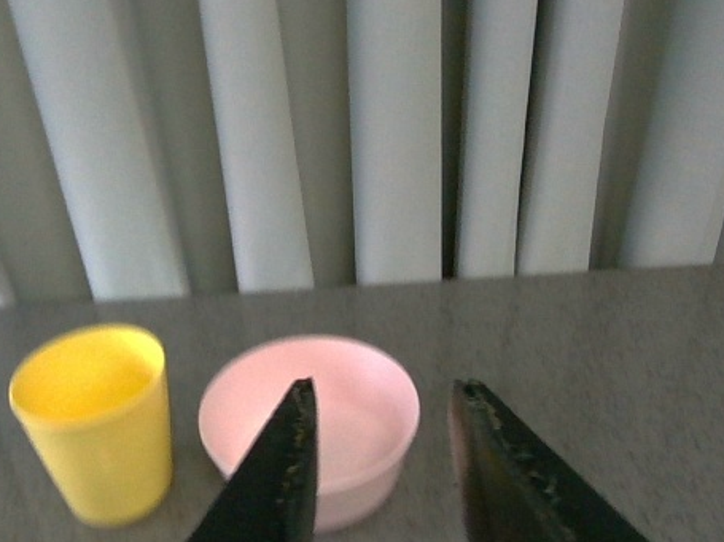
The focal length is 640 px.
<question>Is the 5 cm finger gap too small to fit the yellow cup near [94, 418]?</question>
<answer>Yes.</answer>
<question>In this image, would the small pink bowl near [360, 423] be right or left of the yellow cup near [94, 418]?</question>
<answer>right</answer>
